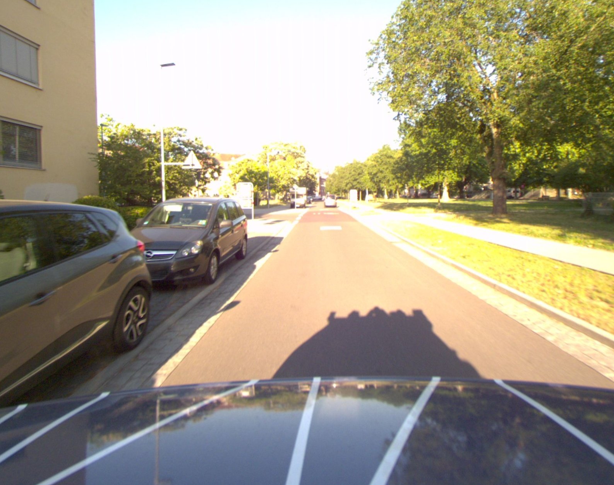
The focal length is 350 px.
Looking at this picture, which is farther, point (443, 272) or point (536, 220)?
point (536, 220)

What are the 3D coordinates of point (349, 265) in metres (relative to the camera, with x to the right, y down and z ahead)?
(1.07, 0.54, 8.79)

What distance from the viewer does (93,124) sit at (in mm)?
14385

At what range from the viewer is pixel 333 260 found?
9.60 meters

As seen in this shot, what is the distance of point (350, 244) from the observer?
41.5ft

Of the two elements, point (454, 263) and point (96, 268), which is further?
point (454, 263)

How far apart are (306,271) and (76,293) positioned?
5.51 metres

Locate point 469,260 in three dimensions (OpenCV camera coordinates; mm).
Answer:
(4137, 425, 8963)

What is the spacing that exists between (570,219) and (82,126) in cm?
2118

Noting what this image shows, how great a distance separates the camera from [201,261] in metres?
6.38

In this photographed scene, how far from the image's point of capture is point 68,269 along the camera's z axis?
307cm

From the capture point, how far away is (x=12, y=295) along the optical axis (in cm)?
270

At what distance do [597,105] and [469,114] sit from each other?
17.6ft

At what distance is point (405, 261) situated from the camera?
927 centimetres

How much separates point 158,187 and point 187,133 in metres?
26.0

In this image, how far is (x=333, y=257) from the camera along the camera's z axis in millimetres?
9878

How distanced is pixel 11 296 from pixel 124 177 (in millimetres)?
13663

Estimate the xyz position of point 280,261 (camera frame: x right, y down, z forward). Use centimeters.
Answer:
(-69, 47, 974)

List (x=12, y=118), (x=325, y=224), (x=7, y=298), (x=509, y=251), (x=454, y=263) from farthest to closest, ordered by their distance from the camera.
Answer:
(x=325, y=224) → (x=12, y=118) → (x=509, y=251) → (x=454, y=263) → (x=7, y=298)

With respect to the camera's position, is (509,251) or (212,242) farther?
(509,251)

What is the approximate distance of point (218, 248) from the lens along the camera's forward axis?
6.95 meters

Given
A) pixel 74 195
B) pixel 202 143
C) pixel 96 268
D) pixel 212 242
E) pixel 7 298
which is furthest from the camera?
pixel 202 143

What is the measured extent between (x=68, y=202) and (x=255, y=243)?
7.14 metres
